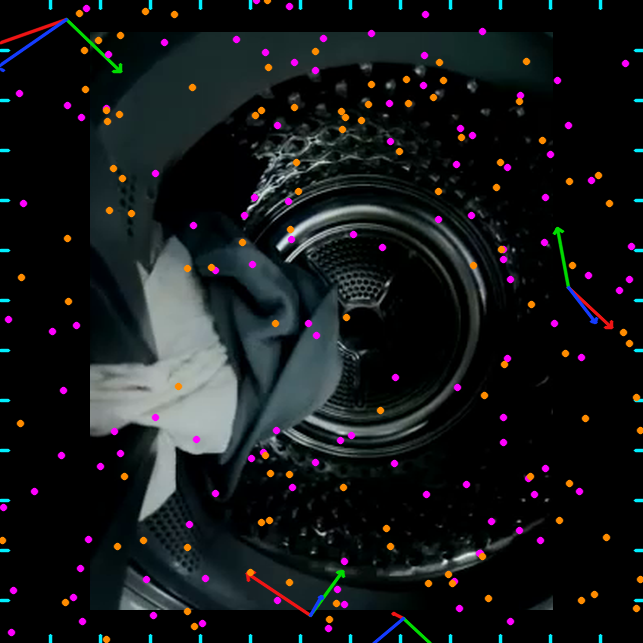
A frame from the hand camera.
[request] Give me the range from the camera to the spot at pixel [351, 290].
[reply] approximately 21.0 inches
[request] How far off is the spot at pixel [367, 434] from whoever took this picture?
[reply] approximately 20.7 inches
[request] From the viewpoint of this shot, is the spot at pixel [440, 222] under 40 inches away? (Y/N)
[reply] Y
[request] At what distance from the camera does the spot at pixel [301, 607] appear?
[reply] approximately 4.8 inches
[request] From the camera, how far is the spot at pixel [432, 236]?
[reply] approximately 19.4 inches
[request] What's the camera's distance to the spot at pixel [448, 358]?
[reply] approximately 20.2 inches
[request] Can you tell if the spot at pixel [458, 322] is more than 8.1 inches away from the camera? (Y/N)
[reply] Y
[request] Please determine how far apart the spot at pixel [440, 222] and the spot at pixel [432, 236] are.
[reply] approximately 1.3 inches
